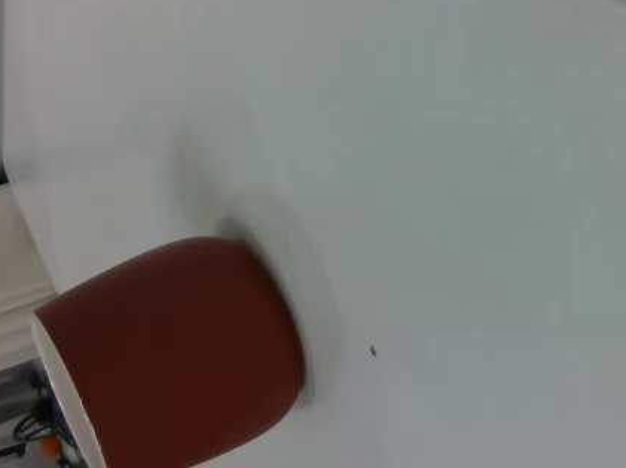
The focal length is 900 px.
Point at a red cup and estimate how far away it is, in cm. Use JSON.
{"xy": [173, 358], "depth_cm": 34.6}
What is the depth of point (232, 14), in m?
0.322
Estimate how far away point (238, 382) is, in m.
0.360
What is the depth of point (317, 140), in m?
0.300
